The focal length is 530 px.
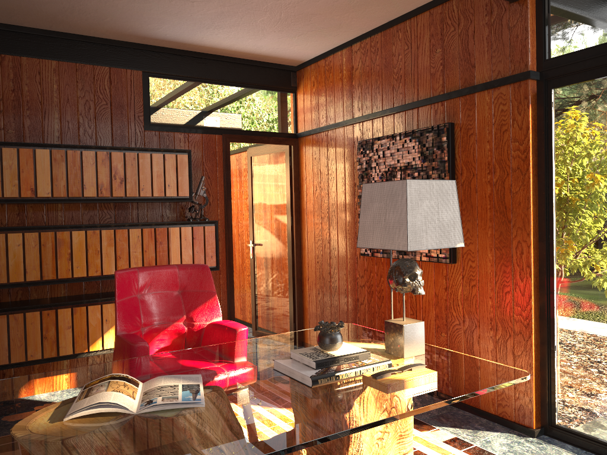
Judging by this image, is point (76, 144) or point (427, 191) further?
point (76, 144)

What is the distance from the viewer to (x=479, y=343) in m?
3.15

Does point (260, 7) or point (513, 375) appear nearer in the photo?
point (513, 375)

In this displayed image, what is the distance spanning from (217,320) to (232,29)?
209 cm

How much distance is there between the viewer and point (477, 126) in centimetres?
310

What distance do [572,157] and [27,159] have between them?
127 inches

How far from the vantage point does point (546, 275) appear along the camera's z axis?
2.83 meters

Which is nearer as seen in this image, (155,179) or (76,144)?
(76,144)

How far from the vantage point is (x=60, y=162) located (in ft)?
11.4

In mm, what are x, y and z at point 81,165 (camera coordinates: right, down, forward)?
(-1508, -421, 3570)

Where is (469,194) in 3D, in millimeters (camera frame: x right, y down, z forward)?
(1000, -199, 3174)

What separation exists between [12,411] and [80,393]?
20 cm

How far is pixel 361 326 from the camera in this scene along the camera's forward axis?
9.16 feet

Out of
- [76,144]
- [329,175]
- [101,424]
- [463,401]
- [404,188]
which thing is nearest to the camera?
[101,424]

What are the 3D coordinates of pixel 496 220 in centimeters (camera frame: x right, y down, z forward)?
(111, -4, 301)

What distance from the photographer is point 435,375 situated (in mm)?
1875

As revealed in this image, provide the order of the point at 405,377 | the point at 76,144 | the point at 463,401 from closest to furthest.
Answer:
the point at 405,377, the point at 463,401, the point at 76,144

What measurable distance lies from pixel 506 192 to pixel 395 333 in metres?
1.24

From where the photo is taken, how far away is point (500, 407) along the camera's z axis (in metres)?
3.04

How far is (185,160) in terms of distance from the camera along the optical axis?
393cm

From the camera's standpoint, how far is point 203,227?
4.01m

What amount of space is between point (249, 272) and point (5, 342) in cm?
278

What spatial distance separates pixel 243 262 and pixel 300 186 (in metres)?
1.49
